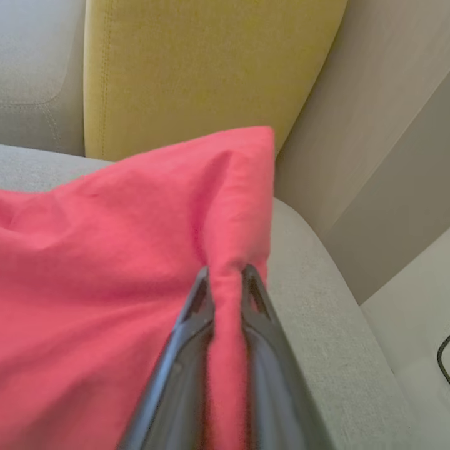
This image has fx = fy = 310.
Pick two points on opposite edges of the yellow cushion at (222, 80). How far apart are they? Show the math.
Actual size ≈ 31.2 cm
Opposite edges: (84, 80), (314, 80)
Size in pixels = 314 − 84 = 230 px
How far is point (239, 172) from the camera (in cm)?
10.4
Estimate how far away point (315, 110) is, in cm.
45.4
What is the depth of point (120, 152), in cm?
45.2
